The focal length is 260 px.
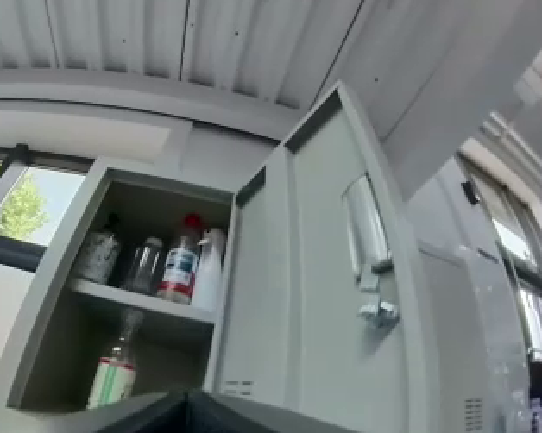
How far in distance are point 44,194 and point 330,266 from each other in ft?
5.17

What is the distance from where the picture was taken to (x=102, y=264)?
0.38 meters

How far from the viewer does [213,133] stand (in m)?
1.33

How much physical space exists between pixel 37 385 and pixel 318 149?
509 millimetres

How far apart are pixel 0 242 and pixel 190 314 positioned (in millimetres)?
1169

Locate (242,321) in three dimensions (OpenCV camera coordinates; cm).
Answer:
(-3.1, 13.1, 30.9)

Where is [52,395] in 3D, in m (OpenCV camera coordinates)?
(-0.323, 0.277, 0.245)

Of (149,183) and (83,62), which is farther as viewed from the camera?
(83,62)

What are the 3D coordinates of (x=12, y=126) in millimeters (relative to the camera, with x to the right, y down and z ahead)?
(-1416, -615, 1023)

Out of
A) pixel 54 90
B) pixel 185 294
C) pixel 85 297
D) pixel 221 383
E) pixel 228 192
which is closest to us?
pixel 221 383

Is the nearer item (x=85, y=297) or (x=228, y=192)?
(x=85, y=297)

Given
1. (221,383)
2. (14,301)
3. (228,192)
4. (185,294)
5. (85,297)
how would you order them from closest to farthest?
(221,383) < (85,297) < (185,294) < (228,192) < (14,301)

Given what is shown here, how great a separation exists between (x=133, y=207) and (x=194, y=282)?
0.652 feet

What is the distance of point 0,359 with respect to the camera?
0.570ft

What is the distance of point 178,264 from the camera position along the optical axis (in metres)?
0.46

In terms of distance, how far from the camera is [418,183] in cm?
153.9

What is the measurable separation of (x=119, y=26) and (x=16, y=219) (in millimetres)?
1169

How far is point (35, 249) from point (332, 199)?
122.6cm

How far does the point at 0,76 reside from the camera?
37.25 inches

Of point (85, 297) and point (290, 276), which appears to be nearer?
point (290, 276)

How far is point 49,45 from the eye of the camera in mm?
1014

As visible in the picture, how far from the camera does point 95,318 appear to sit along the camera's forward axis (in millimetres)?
383

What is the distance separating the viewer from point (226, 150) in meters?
1.28
